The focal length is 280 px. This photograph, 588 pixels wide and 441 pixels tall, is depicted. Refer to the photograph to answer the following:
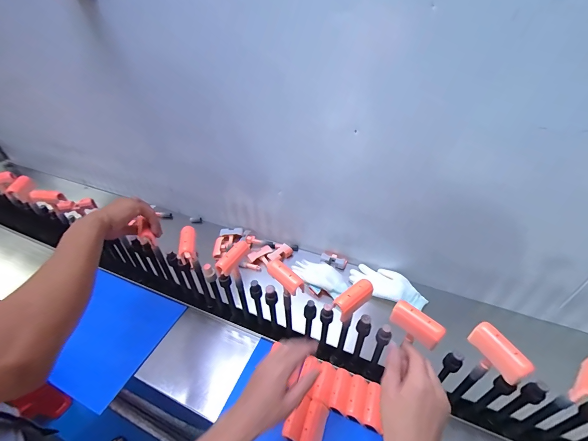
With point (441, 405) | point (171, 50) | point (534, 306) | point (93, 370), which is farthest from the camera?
point (171, 50)

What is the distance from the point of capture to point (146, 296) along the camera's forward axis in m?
0.770

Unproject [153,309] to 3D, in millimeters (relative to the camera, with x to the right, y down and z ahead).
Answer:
(-364, 230, 733)

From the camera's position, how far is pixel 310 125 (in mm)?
1423

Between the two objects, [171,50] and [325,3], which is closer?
[171,50]

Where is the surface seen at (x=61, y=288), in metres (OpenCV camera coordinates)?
(-0.292, 0.085, 0.357)

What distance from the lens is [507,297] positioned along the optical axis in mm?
720

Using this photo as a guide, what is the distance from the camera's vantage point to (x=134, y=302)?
2.451ft

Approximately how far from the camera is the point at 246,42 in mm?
1035

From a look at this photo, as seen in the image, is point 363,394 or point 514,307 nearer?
point 363,394

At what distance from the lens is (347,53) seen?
50.72 inches

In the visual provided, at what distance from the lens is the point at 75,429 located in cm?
115.8

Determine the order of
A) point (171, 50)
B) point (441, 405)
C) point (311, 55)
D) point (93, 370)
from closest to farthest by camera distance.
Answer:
1. point (441, 405)
2. point (93, 370)
3. point (171, 50)
4. point (311, 55)

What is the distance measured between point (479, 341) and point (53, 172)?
1.568 meters

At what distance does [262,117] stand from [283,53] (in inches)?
10.75

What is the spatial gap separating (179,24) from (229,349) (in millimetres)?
1093

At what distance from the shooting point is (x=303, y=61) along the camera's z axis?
1.254 meters

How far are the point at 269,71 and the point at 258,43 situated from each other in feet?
0.415

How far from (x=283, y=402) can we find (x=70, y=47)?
0.750m

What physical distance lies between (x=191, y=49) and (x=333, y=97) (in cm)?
72.4

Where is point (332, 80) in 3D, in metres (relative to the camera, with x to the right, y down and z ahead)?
(0.181, -0.667, 1.352)

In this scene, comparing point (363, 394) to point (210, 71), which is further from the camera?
point (210, 71)

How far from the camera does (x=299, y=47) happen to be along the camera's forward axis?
119.2 cm
